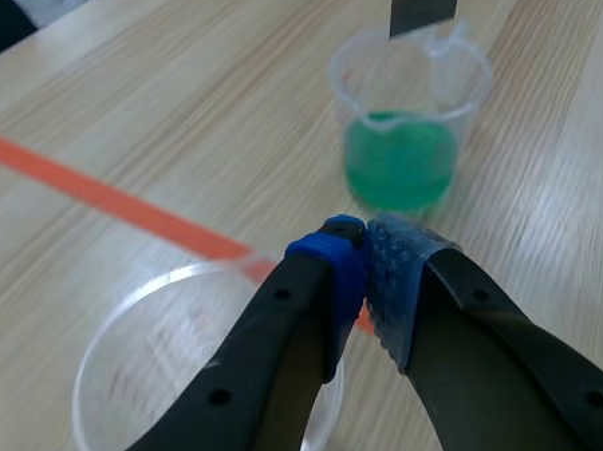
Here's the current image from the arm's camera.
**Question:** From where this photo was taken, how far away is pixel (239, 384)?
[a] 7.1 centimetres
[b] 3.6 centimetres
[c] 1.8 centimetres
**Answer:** [a] 7.1 centimetres

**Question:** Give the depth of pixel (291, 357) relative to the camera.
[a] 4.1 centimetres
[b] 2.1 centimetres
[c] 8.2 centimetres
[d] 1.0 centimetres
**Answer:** [c] 8.2 centimetres

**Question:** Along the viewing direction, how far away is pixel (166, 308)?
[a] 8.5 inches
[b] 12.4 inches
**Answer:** [a] 8.5 inches

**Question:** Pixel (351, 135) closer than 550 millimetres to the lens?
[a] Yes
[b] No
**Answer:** [a] Yes

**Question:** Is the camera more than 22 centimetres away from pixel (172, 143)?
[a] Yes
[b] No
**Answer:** [a] Yes

